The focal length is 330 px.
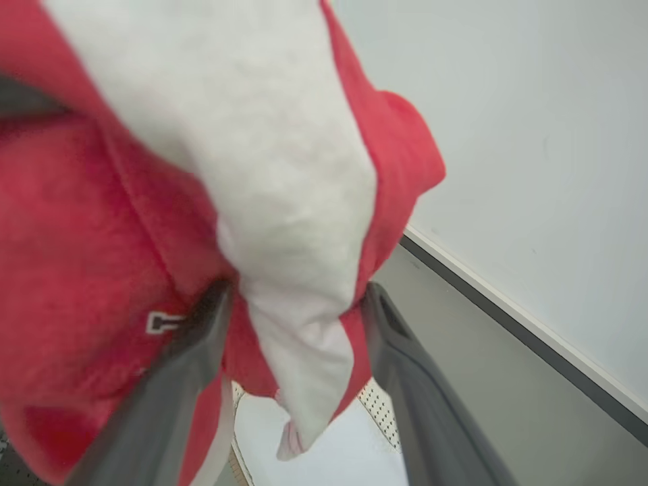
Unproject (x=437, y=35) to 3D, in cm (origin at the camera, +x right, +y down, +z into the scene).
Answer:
(22.8, -42.0, 71.1)

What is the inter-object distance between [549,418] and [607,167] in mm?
440

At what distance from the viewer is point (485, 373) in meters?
0.66

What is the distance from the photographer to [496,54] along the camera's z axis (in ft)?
2.03

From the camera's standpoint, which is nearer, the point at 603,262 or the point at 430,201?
the point at 603,262

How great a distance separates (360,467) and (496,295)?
0.50 metres

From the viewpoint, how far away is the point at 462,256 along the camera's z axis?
32.80 inches

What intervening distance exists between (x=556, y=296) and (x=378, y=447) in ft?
1.51

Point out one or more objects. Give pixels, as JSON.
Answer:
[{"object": "basket", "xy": [374, 406]}, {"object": "pale cloth", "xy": [336, 446]}]

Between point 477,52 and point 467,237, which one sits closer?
point 477,52

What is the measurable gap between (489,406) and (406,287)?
321mm

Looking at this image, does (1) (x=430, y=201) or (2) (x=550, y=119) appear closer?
(2) (x=550, y=119)

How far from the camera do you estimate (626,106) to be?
479 mm

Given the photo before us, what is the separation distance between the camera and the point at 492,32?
0.61m

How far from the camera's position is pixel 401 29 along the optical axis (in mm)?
787

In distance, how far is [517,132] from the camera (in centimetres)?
62.7

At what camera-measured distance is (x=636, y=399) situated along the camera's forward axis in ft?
1.83

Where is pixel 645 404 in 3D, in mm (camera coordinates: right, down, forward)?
(549, 274, 550)
